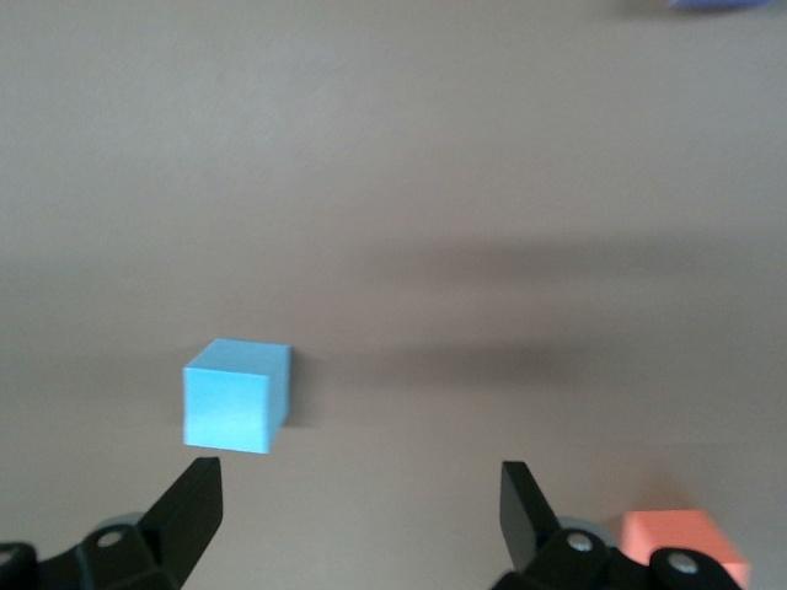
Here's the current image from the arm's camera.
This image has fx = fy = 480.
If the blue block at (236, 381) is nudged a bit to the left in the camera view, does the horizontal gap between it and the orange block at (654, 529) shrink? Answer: no
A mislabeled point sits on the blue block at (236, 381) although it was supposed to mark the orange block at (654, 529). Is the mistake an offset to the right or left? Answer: left
